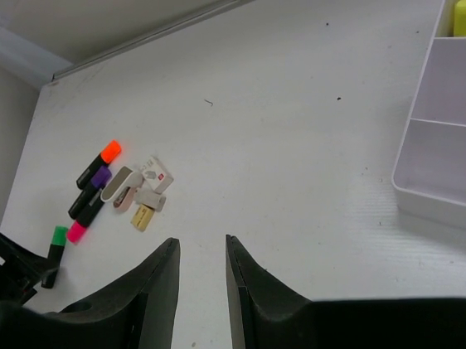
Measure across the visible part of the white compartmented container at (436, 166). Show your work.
Real span ≈ 14.9 cm
Opposite edges: (435, 30), (435, 220)
Span in pixels = 220 − 30 = 190 px
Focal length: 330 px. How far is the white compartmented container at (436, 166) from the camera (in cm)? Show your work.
Depth = focal length × real span ÷ span in pixels = 330 × 14.9 ÷ 190 = 25.9 cm
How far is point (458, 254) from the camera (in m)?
0.27
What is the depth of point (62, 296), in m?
0.52
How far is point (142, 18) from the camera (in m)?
0.61
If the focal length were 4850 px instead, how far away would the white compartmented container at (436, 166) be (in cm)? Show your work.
Depth = focal length × real span ÷ span in pixels = 4850 × 14.9 ÷ 190 = 380.3 cm
